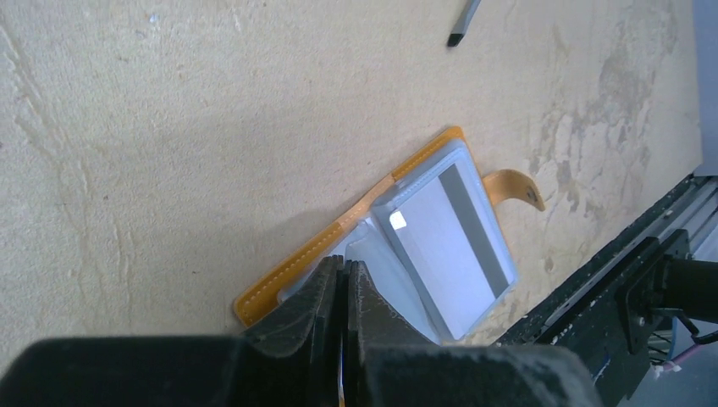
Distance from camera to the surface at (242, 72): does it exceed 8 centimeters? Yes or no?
Yes.
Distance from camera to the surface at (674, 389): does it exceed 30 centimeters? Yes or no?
Yes.
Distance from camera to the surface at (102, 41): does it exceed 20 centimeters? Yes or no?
No.
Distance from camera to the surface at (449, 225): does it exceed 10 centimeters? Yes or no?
Yes.
